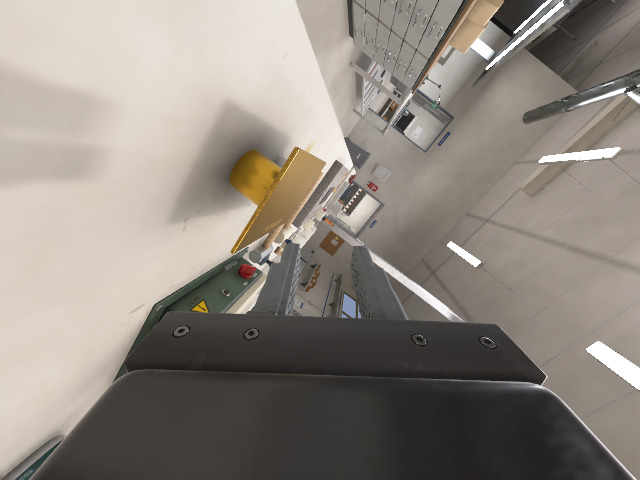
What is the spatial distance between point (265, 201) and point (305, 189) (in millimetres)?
150

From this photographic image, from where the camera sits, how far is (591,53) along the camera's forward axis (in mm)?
6485

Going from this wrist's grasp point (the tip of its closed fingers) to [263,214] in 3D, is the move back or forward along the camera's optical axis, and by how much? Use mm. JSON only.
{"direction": "forward", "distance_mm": 69}

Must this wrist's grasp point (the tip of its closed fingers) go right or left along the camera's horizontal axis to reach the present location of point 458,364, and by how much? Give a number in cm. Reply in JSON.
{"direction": "right", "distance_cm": 3.3}

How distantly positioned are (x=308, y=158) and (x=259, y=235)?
0.362ft

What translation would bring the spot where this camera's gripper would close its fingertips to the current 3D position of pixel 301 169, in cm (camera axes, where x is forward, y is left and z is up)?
(8.4, 2.4, 8.9)

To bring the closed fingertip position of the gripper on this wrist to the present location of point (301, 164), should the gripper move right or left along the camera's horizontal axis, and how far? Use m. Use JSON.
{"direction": "left", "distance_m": 0.023}

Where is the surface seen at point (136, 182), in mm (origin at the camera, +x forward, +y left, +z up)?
(156, 127, 40)

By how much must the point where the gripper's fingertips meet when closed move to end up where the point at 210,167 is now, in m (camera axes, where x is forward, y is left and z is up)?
(0.055, 0.110, 0.082)

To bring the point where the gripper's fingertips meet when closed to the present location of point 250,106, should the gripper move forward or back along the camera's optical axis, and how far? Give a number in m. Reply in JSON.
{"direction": "forward", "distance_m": 0.047}

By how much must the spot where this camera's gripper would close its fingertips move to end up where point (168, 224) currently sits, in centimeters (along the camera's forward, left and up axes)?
(5.6, 15.2, 2.7)

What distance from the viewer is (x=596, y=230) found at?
3255 millimetres

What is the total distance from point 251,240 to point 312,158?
0.118m

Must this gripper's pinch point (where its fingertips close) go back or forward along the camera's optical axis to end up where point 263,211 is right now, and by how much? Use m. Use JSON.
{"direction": "forward", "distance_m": 0.061}

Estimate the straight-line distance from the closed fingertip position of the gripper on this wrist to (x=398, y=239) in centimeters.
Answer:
747.8

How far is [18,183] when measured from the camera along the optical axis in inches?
3.99

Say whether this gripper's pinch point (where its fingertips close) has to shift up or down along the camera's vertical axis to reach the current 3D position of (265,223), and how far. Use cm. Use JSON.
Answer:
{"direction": "up", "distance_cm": 3.2}

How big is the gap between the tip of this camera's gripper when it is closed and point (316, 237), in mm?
7473

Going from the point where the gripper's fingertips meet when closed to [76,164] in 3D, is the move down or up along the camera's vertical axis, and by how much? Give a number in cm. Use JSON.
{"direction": "up", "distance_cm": 5.1}

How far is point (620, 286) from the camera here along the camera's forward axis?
2628 millimetres
